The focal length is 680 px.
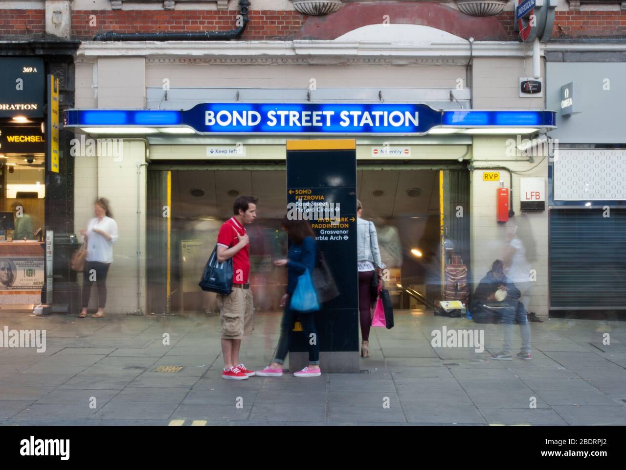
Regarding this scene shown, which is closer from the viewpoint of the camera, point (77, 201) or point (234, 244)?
point (234, 244)

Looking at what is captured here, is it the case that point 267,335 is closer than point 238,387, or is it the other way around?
point 238,387

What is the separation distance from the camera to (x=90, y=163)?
11.5 meters

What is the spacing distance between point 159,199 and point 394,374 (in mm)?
5981

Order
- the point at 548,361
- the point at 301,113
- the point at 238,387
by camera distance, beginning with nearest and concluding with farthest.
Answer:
the point at 238,387
the point at 548,361
the point at 301,113

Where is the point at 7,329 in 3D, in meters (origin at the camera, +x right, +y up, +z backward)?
(-4.52, -1.39, -10.10)

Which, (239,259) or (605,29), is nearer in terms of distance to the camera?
(239,259)

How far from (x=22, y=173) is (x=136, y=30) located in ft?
11.0

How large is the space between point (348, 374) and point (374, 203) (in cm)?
528

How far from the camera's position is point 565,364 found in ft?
26.5

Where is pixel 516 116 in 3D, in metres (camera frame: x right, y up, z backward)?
(3.20, 1.86, -10.72)

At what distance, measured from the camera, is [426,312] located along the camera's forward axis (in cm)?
1204

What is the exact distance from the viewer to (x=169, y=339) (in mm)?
9595

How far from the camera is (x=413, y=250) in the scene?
12413 millimetres

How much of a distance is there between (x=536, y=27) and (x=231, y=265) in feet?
22.9

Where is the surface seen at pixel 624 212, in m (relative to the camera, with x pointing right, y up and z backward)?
(5.28, 0.38, -11.54)

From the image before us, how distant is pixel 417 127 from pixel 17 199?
728cm

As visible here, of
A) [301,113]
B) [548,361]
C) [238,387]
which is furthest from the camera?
[301,113]

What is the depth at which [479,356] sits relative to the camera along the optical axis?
27.8 feet

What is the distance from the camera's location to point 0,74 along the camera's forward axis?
37.6ft

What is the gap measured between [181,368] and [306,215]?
2290mm

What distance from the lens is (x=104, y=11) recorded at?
11620mm

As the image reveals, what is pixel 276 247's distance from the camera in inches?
487
